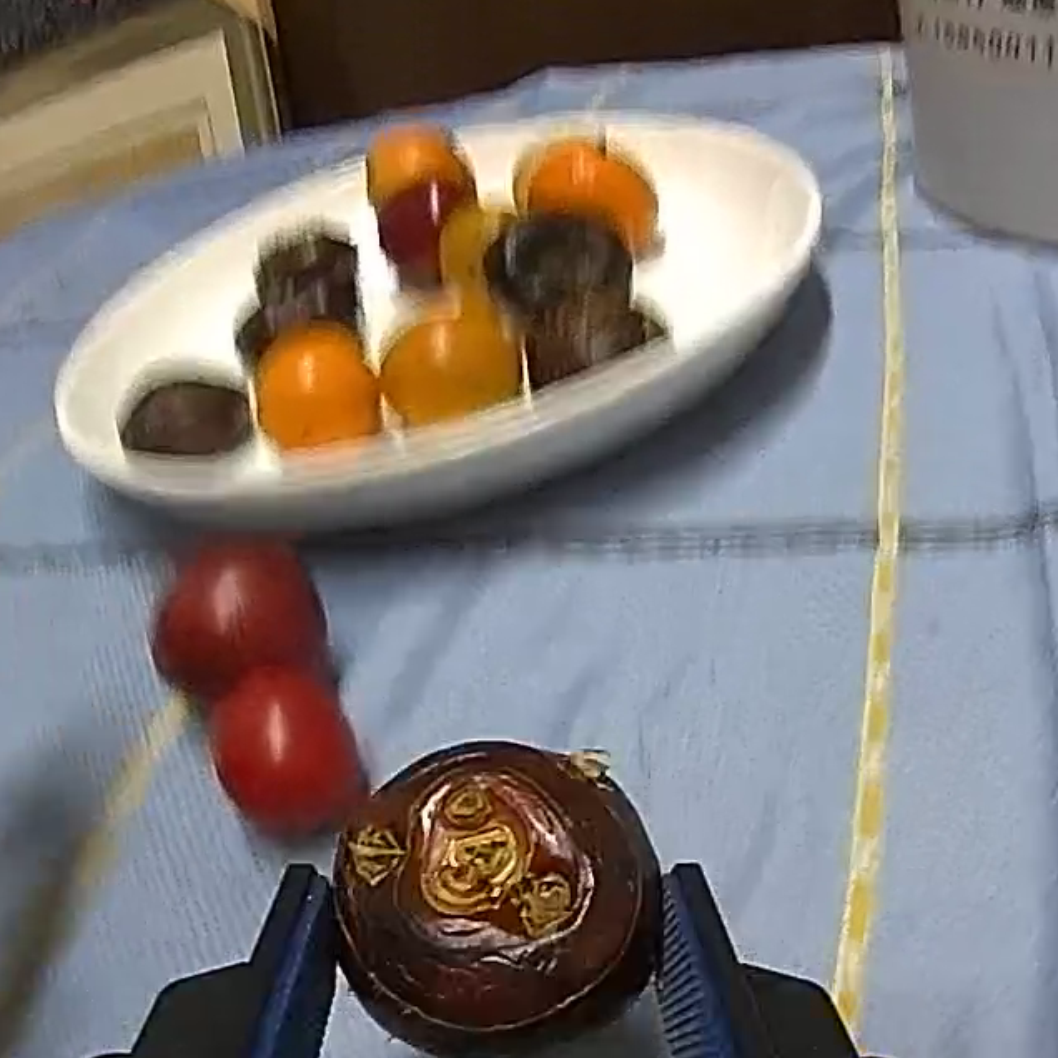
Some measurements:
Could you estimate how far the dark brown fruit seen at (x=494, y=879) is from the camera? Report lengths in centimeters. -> 11.4 cm
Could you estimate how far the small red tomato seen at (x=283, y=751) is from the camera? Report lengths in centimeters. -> 18.4 cm
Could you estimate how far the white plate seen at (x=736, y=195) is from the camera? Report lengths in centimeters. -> 32.7 cm
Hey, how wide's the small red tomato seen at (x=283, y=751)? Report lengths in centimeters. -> 2.7 cm
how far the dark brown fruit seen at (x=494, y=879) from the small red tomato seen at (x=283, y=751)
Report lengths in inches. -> 3.1 in
